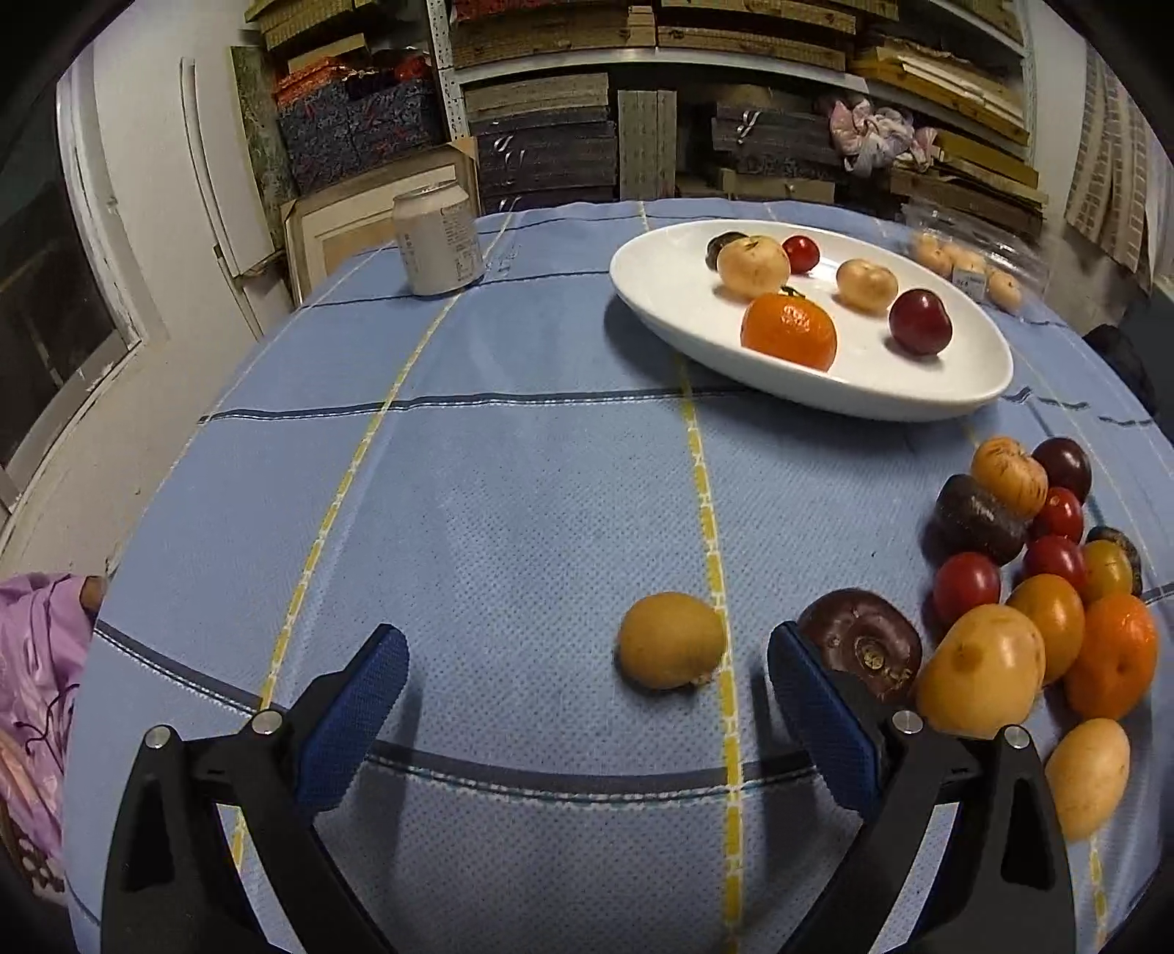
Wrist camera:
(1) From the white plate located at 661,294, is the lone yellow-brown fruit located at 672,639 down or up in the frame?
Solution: down
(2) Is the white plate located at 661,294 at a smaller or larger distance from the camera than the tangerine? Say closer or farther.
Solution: farther
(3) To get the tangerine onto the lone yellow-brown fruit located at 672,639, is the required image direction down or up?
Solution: down
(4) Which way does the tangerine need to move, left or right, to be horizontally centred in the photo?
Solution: left
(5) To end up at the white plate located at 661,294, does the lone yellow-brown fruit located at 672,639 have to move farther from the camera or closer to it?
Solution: farther
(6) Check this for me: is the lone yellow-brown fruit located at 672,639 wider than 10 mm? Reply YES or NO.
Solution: YES
